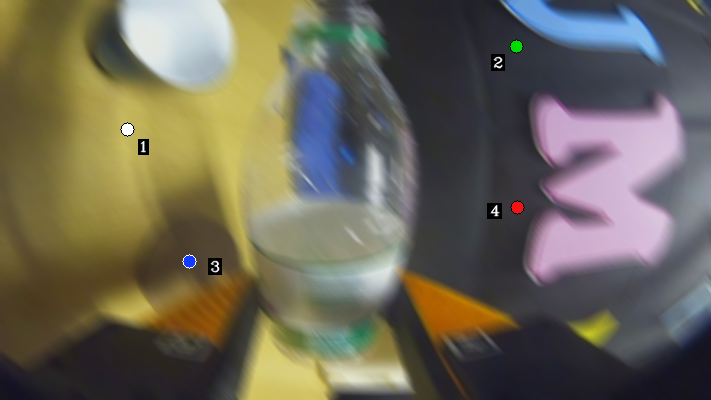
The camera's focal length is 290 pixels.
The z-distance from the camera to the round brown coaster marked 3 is 15.6 cm.
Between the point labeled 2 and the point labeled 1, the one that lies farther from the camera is the point labeled 2.
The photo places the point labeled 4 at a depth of 40.5 cm.
